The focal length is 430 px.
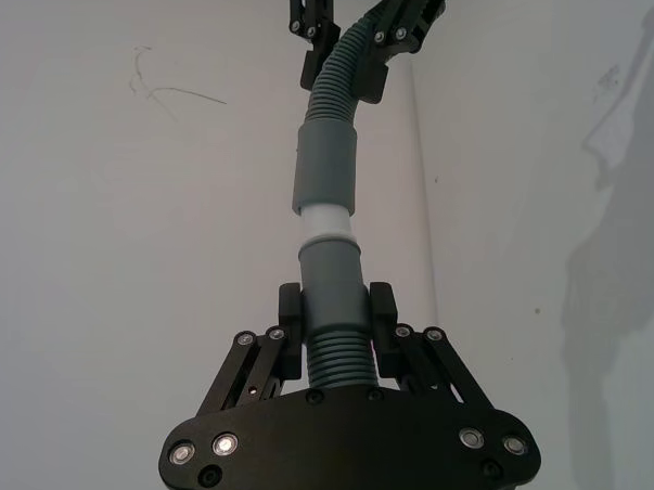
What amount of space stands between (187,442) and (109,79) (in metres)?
0.526

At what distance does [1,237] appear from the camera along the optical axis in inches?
16.65

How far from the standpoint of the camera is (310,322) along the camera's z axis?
15.1 centimetres

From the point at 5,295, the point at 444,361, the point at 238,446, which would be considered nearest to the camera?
the point at 238,446

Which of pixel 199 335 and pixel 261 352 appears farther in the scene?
pixel 199 335

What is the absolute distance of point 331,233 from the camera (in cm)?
16.5

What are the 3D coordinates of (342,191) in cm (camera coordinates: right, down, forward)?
(0.6, -2.2, 17.6)

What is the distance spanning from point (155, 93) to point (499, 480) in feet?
1.808

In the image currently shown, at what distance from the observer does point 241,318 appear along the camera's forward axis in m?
0.479

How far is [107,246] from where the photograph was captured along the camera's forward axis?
45.3cm

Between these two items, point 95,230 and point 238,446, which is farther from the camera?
point 95,230

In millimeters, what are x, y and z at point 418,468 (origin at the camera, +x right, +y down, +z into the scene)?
(20, 48, 91)

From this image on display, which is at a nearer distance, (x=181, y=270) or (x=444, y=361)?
(x=444, y=361)

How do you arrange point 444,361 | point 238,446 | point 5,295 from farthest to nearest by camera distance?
point 5,295 → point 444,361 → point 238,446

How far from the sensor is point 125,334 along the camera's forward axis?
44.2 cm

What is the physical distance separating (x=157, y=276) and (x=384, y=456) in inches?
16.70

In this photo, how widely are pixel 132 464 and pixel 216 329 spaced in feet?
0.489

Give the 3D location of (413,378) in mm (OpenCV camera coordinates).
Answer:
(27, 41, 132)

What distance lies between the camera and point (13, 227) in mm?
429

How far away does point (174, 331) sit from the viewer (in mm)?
458

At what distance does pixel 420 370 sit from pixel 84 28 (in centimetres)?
58.7

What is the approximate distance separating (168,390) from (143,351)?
0.049 metres

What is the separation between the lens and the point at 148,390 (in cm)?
43.1
